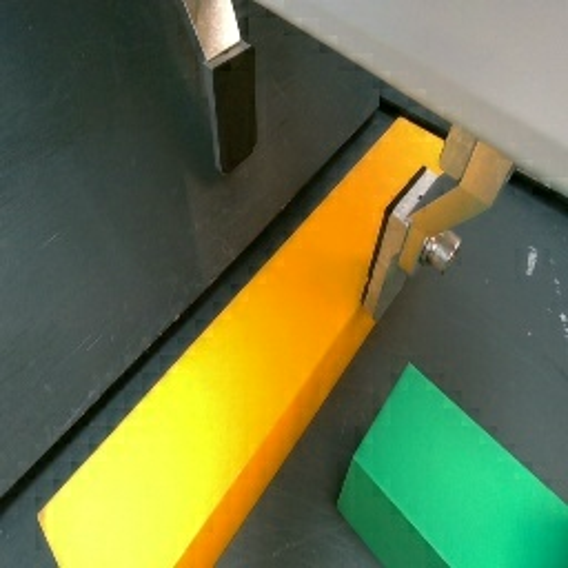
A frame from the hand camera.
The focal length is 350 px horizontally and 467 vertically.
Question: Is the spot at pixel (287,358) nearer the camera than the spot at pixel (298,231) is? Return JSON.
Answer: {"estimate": true}

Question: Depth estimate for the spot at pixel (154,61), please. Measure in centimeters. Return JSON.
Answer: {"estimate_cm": 15.7}

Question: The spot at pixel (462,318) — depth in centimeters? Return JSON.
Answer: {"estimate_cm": 16.9}

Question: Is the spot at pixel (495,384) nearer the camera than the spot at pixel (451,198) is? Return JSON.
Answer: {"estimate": false}

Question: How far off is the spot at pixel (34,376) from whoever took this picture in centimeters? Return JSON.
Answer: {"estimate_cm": 13.3}

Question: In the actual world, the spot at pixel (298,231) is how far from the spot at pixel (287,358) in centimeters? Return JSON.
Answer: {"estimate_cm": 4.6}

